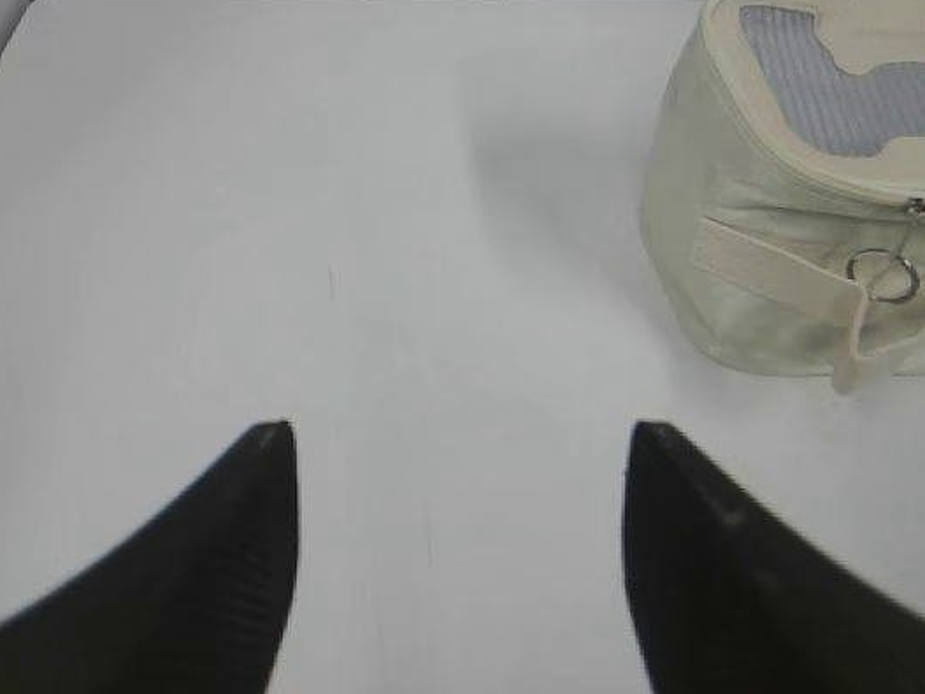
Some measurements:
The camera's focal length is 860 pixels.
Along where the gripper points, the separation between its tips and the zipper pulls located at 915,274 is 10 inches.
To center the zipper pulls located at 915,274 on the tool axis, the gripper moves 8 inches right and 3 inches down.
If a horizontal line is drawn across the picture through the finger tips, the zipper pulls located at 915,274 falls above it.
